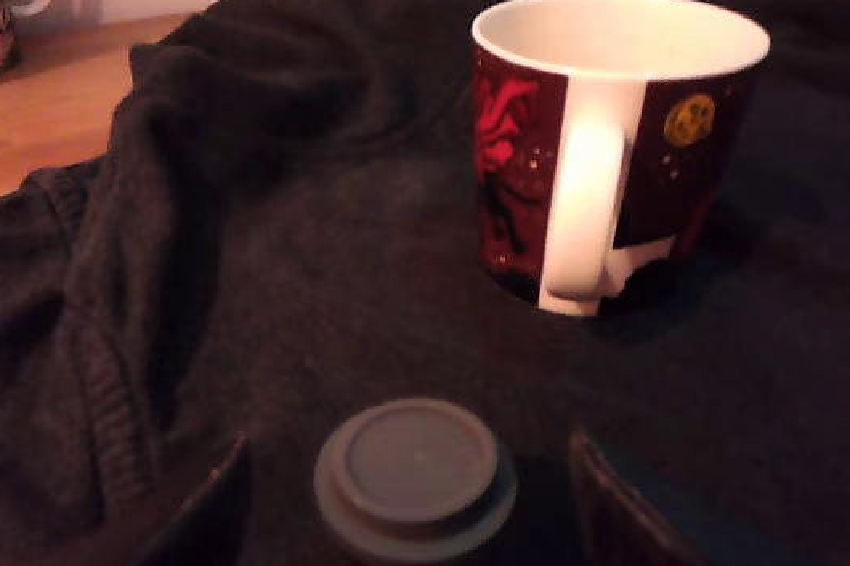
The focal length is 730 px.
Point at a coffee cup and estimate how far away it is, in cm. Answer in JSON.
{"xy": [611, 93], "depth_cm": 17.8}
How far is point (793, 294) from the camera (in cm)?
22.0
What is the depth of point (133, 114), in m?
0.261
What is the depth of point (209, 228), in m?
0.251
